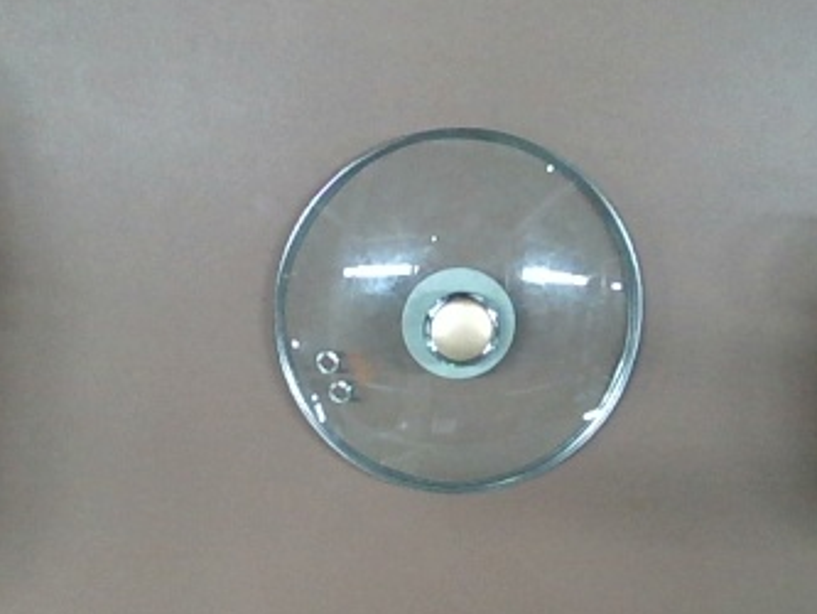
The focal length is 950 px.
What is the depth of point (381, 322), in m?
0.63
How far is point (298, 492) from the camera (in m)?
0.66
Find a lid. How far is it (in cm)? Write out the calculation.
Location: (460, 291)
Edge pixels: (276, 309), (641, 309)
Size in the image = 641 - 276 = 365 px
Real size ≈ 24.1 cm
Distance = focal length * real size / size in the image = 950 * 24.1 / 365 = 62.7 cm
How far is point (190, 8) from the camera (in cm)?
60.3
